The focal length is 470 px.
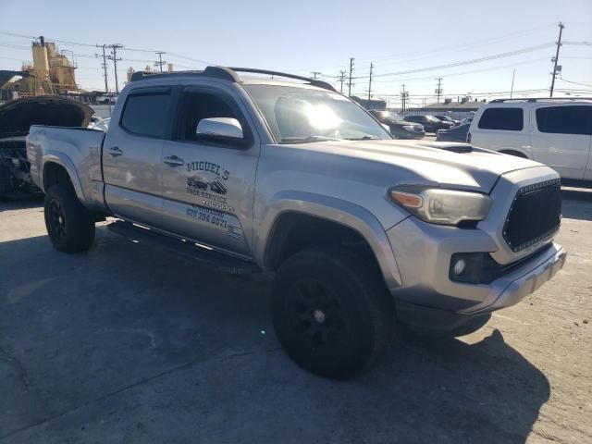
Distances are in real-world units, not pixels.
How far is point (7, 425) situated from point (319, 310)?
1876 millimetres

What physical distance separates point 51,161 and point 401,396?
4.85 metres

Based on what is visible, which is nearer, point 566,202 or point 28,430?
point 28,430

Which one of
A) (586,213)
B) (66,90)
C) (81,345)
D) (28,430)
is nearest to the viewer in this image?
(28,430)

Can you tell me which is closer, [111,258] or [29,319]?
[29,319]

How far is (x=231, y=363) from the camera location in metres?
3.29

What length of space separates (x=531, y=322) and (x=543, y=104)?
7709 mm

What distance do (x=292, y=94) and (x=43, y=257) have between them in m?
3.65

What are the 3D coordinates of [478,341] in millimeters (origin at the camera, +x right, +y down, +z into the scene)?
(1427, 936, 3688)

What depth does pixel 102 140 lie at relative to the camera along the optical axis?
492cm

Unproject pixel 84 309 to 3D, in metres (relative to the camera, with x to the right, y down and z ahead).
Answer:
(-1.85, 0.76, 4.12)

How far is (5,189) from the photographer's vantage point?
28.2 ft

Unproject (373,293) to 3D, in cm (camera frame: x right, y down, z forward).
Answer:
(46, 42, 279)

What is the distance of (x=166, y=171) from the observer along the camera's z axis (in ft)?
13.4

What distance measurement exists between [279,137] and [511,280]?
1.82 m

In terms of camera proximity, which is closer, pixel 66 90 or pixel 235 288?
pixel 235 288

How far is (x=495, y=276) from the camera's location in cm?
269

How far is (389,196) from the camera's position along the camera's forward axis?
268 centimetres

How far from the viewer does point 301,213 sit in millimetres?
3092

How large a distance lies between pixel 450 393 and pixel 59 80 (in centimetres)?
4176

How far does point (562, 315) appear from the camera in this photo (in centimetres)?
414

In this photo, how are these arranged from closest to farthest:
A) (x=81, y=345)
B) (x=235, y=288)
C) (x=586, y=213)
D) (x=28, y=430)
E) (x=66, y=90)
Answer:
(x=28, y=430) → (x=81, y=345) → (x=235, y=288) → (x=586, y=213) → (x=66, y=90)

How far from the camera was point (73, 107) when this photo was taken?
9078 mm
